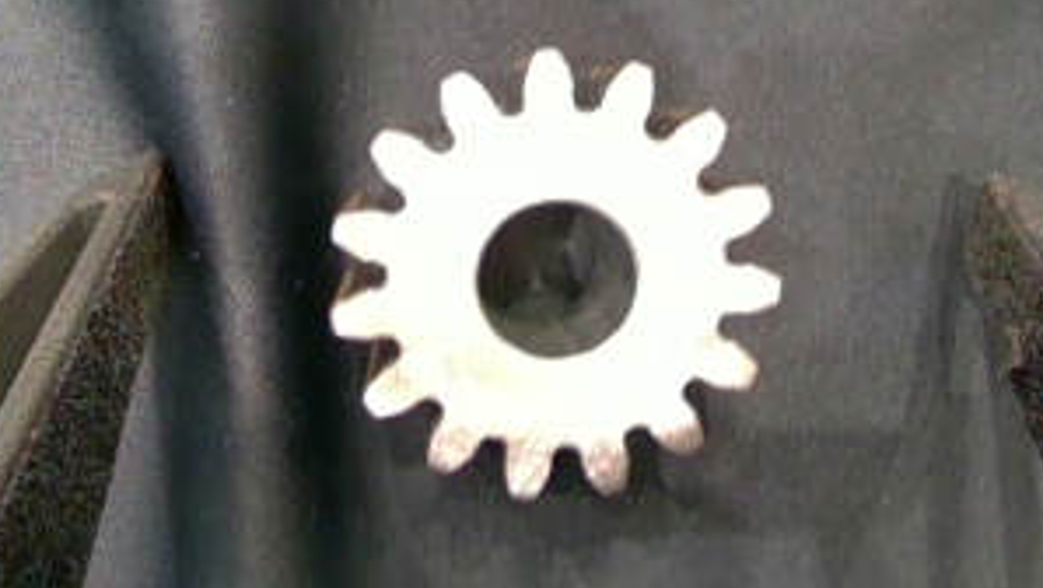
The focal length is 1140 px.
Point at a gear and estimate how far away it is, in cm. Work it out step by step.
Position in the image: (561, 162)
Edge pixels: (536, 54), (567, 445)
Apparent size = √((567 - 536)² + (445 - 54)²) = 392 px
Actual size ≈ 3.7 cm
Distance = focal length · actual size / apparent size = 1140 · 3.7 / 392 = 10.8 cm
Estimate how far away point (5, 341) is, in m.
0.094
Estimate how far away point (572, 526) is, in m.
0.136
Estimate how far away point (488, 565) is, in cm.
13.6
